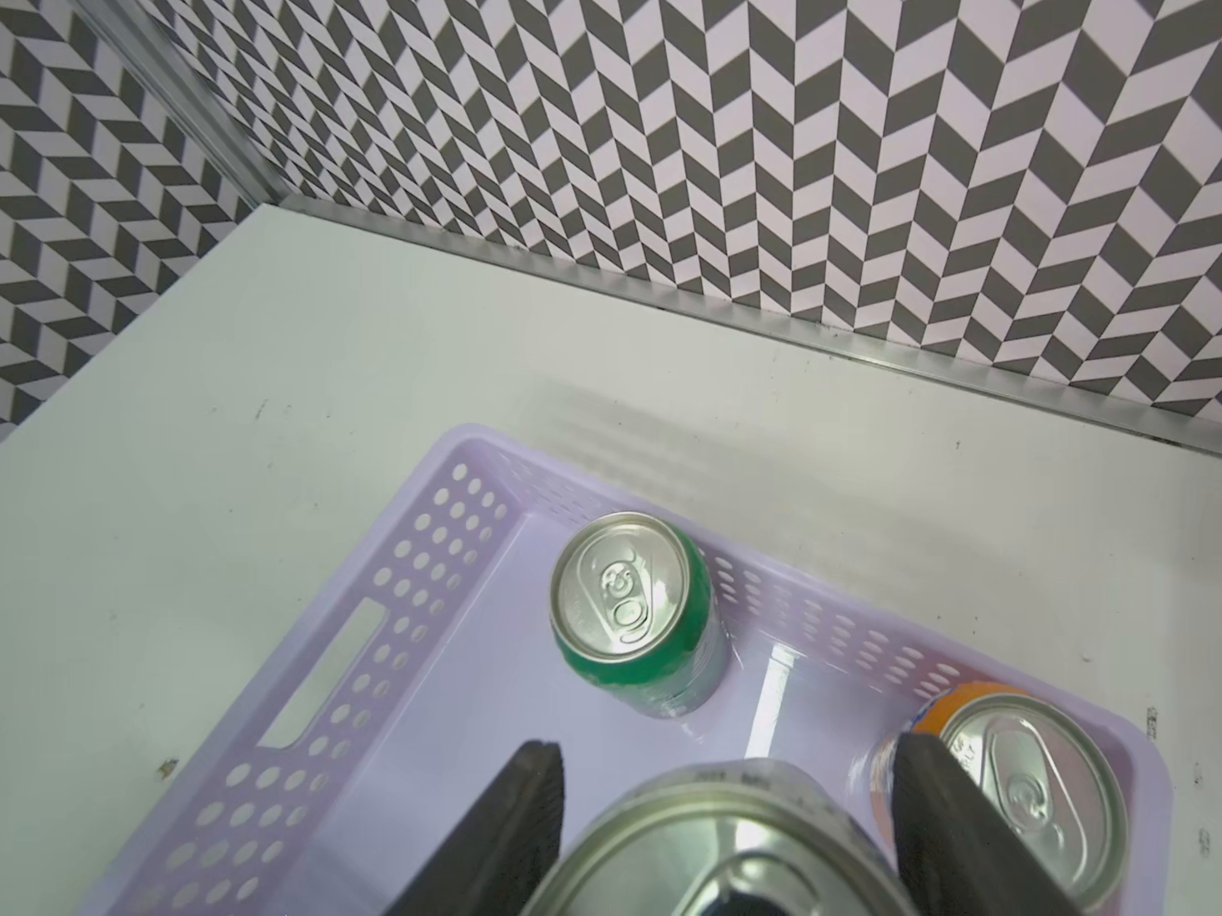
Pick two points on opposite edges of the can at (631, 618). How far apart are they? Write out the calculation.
Actual size ≈ 6.1 cm
Opposite edges: (556, 641), (713, 594)
Size in the image = √((713 - 556)² + (641 - 594)²) = 164 px
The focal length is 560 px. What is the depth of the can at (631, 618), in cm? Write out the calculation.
Distance from the camera = focal length · actual size / size in the image = 560 · 6.1 / 164 = 20.8 cm
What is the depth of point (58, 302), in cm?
48.1
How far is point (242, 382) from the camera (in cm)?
44.3
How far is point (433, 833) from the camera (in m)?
0.28
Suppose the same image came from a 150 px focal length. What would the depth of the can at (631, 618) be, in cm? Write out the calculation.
Distance from the camera = focal length · actual size / size in the image = 150 · 6.1 / 164 = 5.6 cm
